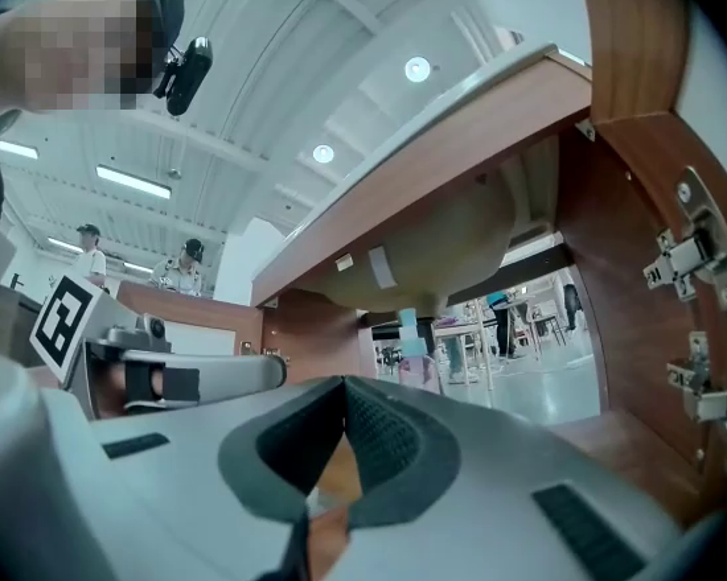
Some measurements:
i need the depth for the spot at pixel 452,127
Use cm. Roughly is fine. 13 centimeters
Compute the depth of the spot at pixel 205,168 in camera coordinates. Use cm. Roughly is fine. 184 centimeters
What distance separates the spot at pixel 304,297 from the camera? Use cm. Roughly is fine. 50 centimeters
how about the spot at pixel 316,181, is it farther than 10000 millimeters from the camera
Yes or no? no
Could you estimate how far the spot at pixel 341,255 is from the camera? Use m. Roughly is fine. 0.22 meters
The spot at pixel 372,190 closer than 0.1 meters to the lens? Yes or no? no
